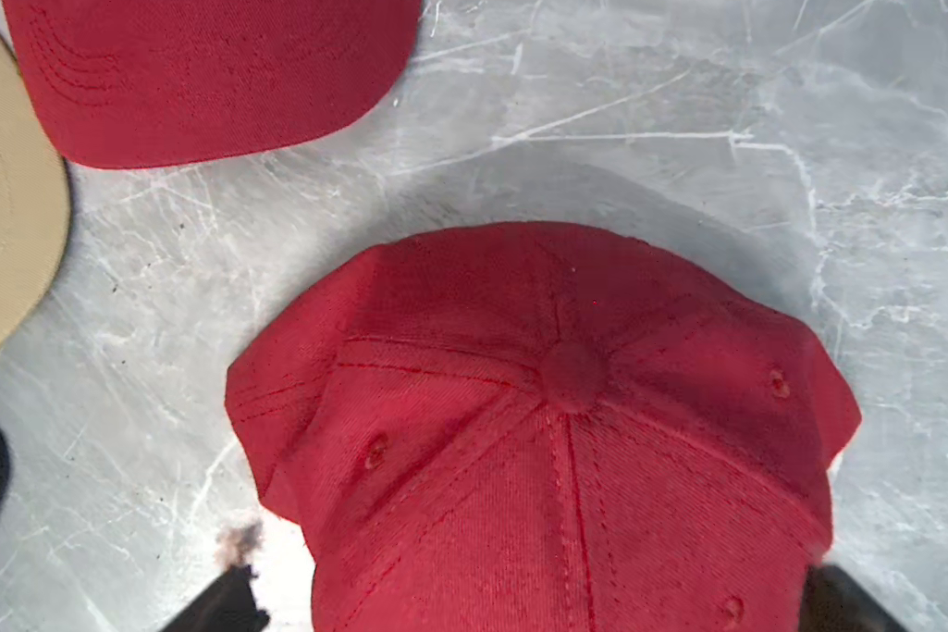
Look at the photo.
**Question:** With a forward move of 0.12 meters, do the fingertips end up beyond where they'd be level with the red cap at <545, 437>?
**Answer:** yes

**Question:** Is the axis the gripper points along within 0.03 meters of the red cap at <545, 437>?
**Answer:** yes

